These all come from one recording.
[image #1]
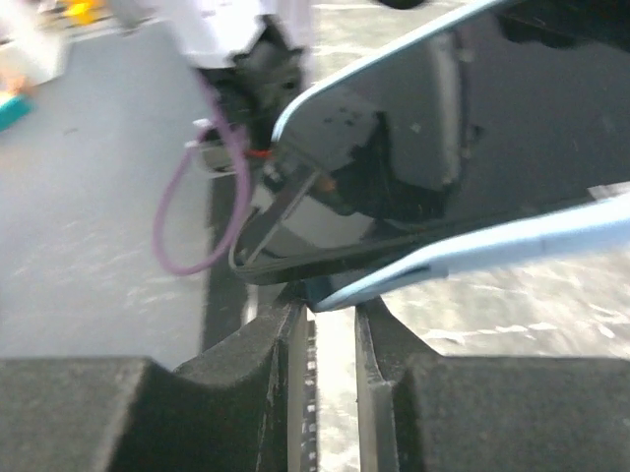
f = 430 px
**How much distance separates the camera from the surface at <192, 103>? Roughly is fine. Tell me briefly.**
Roughly 59 cm.

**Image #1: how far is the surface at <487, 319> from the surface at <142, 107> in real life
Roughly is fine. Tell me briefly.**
roughly 53 cm

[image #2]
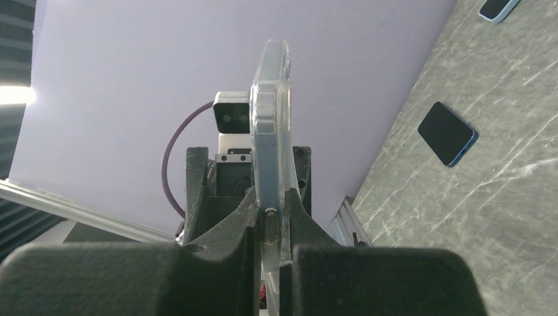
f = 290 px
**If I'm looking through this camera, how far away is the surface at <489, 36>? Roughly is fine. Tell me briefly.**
Close to 49 cm.

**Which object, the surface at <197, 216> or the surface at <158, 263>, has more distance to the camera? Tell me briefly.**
The surface at <197, 216>, by depth.

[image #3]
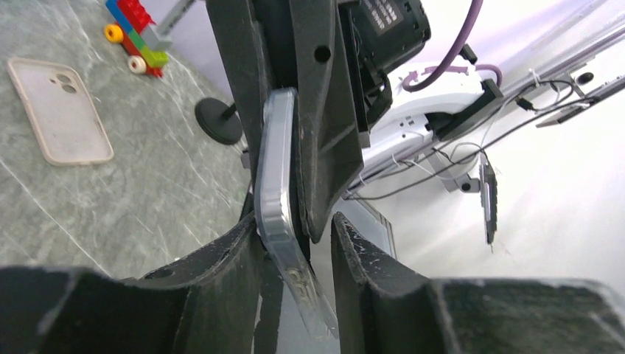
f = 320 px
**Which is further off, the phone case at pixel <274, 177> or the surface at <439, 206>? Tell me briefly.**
The surface at <439, 206> sits farther back.

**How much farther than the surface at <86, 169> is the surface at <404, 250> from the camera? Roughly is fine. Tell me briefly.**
Looks like 104 cm.

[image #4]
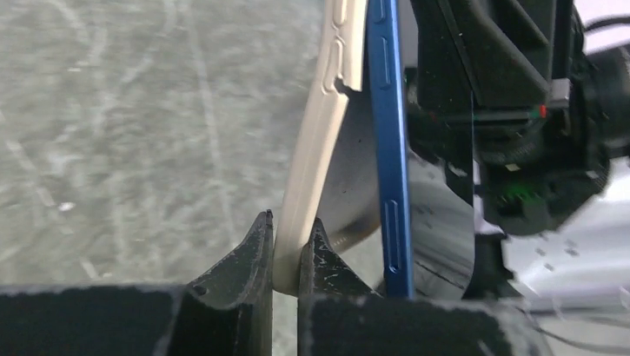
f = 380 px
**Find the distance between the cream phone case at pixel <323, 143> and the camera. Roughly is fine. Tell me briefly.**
About 11 cm from the camera.

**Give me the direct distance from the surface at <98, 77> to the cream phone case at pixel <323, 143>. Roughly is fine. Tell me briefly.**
Somewhere around 30 cm.

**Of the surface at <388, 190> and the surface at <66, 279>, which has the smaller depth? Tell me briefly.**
The nearer one is the surface at <388, 190>.

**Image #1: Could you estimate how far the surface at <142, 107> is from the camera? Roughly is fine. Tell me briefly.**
Around 61 cm.

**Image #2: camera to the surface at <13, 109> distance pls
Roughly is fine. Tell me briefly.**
Approximately 252 cm.

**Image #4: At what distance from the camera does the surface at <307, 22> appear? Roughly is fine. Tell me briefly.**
That's 57 cm.

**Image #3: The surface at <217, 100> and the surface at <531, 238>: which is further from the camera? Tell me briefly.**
The surface at <531, 238>, it's more distant.

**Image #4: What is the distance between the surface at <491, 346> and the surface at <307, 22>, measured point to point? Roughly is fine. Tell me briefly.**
About 60 cm, straight-line.

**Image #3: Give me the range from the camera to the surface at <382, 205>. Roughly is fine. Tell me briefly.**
121 cm from the camera.

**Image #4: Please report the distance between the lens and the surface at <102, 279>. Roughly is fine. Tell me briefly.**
Roughly 28 cm from the viewpoint.

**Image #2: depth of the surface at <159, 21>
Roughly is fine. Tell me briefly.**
I'd say 68 cm.

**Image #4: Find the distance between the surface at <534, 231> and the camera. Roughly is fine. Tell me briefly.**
About 27 cm from the camera.

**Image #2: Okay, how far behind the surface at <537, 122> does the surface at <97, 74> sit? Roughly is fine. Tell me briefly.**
The surface at <97, 74> is 36 cm farther back.

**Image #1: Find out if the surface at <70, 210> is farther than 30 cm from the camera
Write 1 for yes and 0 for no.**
1

